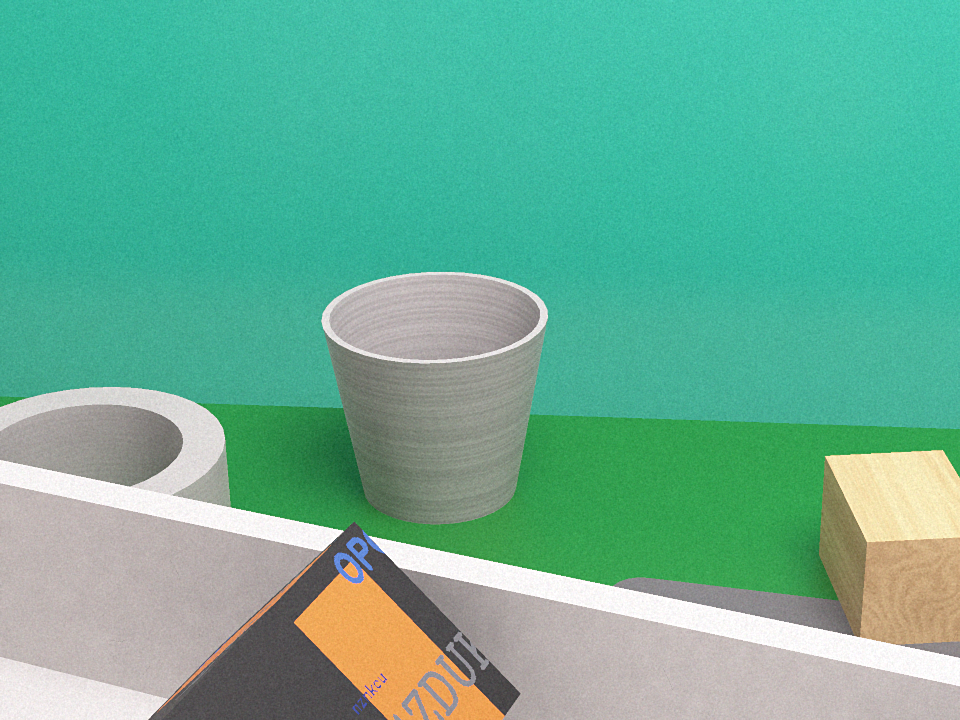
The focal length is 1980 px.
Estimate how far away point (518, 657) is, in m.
0.61
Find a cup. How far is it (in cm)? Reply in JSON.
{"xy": [437, 410], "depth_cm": 75.3}
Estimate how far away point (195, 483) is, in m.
0.72
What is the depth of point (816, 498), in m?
0.80
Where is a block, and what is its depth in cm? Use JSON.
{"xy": [894, 544], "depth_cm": 68.3}
